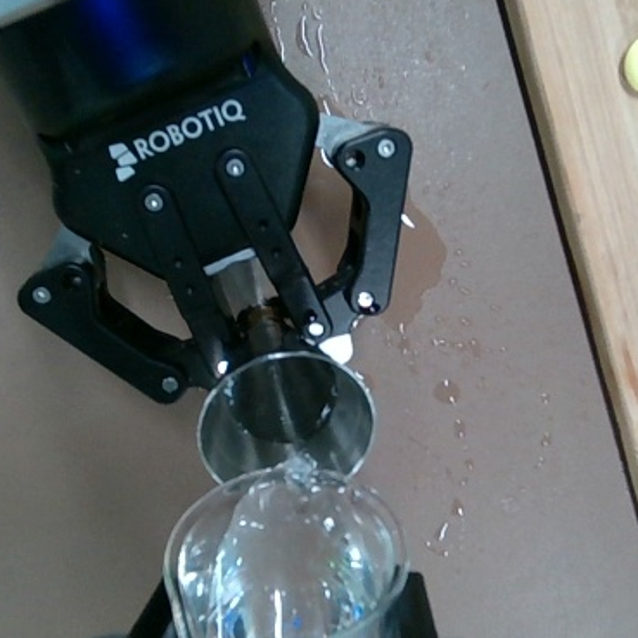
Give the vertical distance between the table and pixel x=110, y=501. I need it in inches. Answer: ~0.0 inches
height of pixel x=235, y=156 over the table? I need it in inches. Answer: ~4.8 inches
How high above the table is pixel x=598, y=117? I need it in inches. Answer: ~0.7 inches
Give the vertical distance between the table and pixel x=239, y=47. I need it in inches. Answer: ~4.9 inches
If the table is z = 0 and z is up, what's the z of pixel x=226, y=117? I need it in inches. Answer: ~4.9 inches
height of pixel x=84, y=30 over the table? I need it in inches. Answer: ~5.5 inches
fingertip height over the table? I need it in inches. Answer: ~5.6 inches
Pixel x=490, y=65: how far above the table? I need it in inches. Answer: ~0.0 inches
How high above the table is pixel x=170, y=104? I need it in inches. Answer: ~4.9 inches
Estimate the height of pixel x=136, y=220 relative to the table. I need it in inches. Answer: ~4.8 inches
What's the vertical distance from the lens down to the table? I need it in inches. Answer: ~11.3 inches
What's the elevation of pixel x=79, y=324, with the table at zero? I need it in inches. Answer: ~4.3 inches
